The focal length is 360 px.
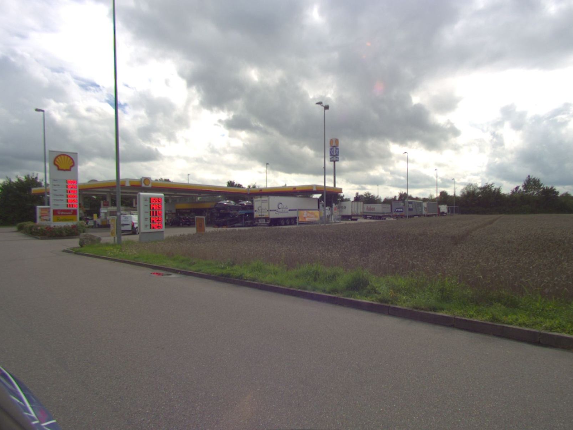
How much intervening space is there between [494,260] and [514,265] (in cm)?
38

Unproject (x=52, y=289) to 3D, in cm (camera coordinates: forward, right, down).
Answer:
(791, -501, 156)

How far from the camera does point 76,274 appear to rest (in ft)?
33.5

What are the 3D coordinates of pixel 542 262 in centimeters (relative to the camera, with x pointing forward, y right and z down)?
(633, 468, 84)

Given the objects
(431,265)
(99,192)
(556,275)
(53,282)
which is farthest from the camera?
(99,192)

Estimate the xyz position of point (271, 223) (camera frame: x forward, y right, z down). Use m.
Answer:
(50.93, -2.11, 1.18)

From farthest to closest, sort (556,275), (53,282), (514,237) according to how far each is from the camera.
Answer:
1. (514,237)
2. (53,282)
3. (556,275)

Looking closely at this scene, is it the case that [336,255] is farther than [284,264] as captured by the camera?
No

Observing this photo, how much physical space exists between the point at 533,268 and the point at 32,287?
10.2 metres

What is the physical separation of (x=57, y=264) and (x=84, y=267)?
5.39 feet

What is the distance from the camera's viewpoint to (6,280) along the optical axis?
9366 mm

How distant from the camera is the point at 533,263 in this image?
21.3ft

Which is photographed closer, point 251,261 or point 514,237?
point 251,261

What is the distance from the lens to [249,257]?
1052 cm

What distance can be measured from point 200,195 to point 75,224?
28.1 metres

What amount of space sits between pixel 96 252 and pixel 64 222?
1972 centimetres

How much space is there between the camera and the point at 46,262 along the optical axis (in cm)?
1317

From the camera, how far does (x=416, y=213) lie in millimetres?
72937

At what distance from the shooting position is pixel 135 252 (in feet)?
48.2

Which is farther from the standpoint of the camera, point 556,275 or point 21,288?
point 21,288

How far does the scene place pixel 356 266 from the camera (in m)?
7.84

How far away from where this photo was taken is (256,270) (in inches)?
345

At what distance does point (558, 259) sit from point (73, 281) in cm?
1039
